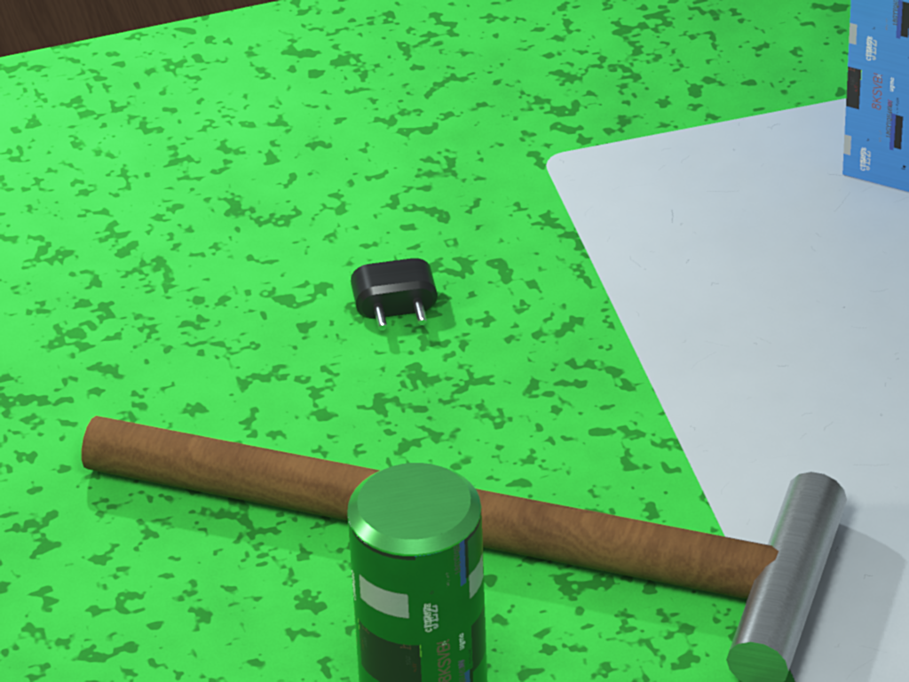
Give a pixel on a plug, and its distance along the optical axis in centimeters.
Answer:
[394, 289], 169.9 centimeters

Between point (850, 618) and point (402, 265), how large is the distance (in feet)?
0.98

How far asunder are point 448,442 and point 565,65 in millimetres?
299

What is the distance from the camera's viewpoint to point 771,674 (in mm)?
1508

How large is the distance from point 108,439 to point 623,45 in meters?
0.41

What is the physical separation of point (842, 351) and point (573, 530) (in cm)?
19.5

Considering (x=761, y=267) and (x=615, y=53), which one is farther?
(x=615, y=53)

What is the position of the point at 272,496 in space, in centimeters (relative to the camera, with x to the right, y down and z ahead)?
(-8.1, 7.0, 159.6)

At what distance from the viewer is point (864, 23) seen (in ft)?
5.65

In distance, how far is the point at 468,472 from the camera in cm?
162.6

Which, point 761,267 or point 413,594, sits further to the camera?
point 761,267

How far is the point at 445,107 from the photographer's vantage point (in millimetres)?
1839

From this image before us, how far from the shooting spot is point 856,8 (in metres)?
1.72

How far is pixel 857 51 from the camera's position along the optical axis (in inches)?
68.24

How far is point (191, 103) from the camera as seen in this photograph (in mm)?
1849

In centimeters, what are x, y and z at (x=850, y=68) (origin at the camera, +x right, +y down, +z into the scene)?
(19.3, -13.2, 174.1)

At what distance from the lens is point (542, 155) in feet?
5.92

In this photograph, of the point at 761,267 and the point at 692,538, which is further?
the point at 761,267
